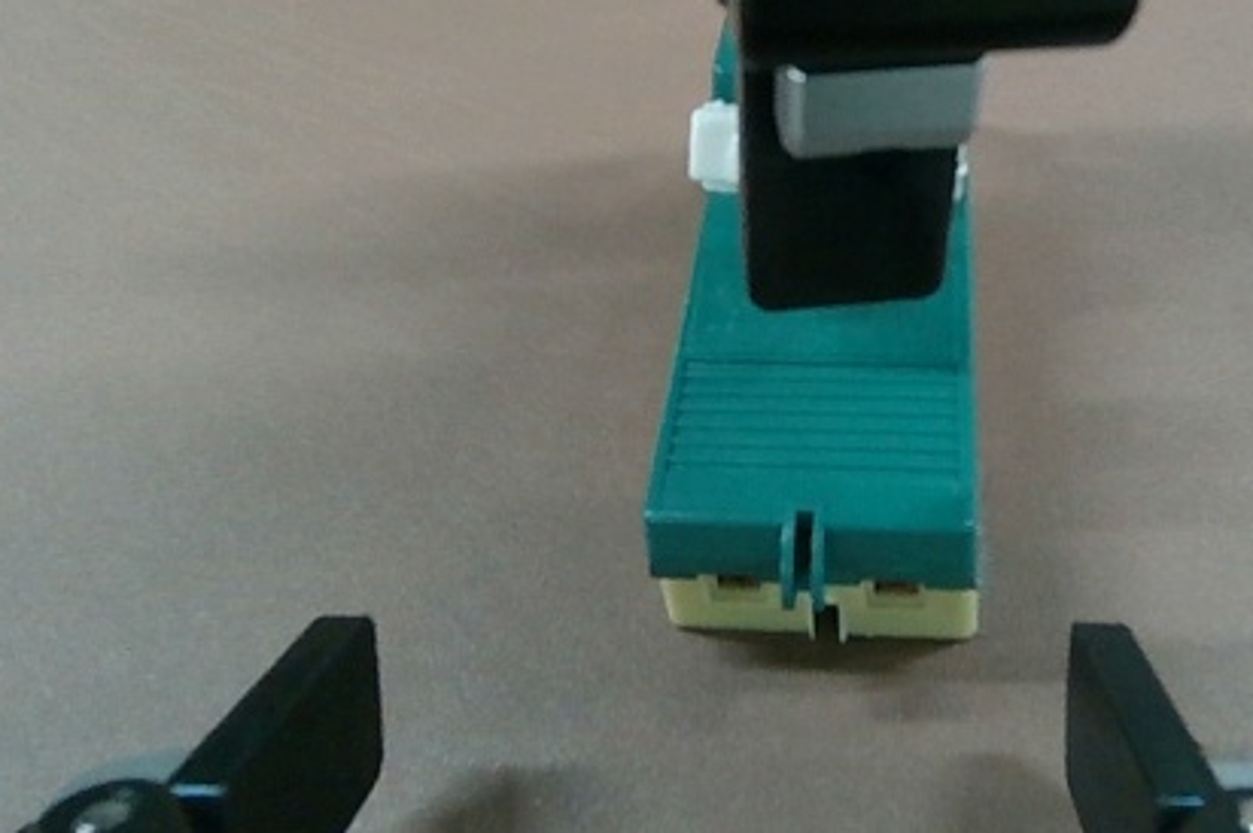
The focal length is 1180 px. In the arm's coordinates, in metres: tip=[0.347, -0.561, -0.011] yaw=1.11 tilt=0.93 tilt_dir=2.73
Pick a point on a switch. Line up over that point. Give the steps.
Switch: at (819, 414)
Going straight down, the gripper lands at: (723, 689)
Offset right in the picture ≈ 0.016 m
Offset up in the picture ≈ 0.022 m
Picture right, in the arm's axes = (cos(yaw), sin(yaw)) = (cos(1.11), sin(1.11)) = (0.445, 0.896)
Picture up, in the arm's axes = (-sin(yaw), cos(yaw)) = (-0.896, 0.445)
Move = offset right × picture right + offset up × picture up = 0.016 × (0.445, 0.896) + 0.022 × (-0.896, 0.445) = (-0.013, 0.024) m
New position = tip + move = (0.347, -0.561) + (-0.013, 0.024) = (0.334, -0.537) m
Distance to move = √((-0.013)² + 0.024²) = 0.027 m
Lined up before the move (within 0.02 m)? 0.027 ≥ 0.02, so no
